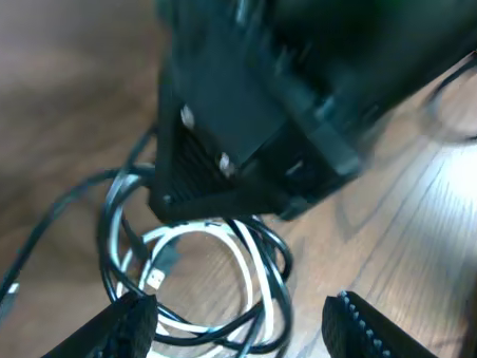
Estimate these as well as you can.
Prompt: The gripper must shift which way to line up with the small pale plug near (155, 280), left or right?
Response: left

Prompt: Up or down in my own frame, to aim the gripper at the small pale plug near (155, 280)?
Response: down

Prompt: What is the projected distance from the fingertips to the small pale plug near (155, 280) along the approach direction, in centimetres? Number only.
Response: 14.1

